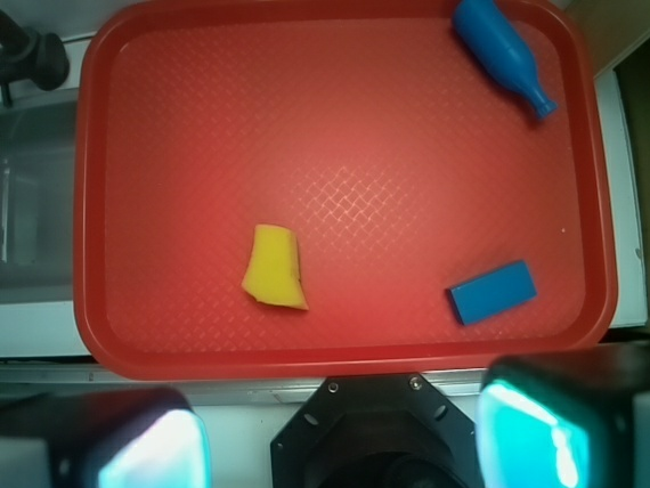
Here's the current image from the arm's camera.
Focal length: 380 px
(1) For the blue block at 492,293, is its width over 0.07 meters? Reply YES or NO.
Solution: NO.
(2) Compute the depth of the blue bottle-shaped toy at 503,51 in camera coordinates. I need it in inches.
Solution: That's 11.5 inches.
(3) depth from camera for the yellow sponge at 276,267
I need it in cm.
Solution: Approximately 29.6 centimeters.
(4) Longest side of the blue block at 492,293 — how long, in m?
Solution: Maybe 0.069 meters.
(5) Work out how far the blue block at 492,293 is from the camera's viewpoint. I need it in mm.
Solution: The camera is 297 millimeters from the blue block at 492,293.
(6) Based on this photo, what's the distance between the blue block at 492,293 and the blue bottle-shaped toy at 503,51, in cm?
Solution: About 19.6 centimeters apart.
